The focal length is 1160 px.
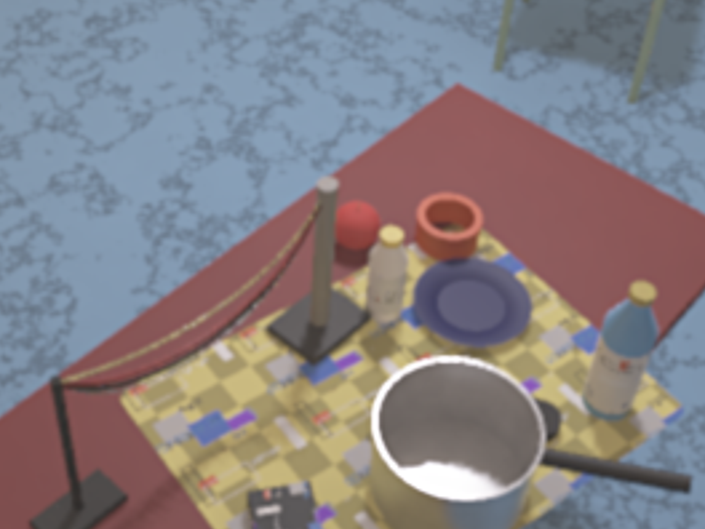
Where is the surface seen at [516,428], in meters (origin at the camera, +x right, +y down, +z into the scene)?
(0.203, 0.203, 1.454)

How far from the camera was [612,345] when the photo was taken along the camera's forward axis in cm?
144.0

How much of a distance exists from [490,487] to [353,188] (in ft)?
1.854

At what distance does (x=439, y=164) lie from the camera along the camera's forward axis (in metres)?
1.869

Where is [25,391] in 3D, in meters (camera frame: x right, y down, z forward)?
(-0.662, 0.257, 2.377)

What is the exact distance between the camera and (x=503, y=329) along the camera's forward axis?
1616mm

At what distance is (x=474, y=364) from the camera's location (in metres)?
1.439

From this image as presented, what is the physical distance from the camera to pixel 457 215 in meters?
1.760

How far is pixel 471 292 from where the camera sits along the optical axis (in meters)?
1.671

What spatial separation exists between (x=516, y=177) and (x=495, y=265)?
220 mm

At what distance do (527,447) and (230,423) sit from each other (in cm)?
37.3

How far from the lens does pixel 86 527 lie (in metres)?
1.365

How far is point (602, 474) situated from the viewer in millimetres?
1329

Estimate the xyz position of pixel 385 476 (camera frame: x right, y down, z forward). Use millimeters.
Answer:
(39, 243, 1354)

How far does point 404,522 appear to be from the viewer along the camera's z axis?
54.14 inches
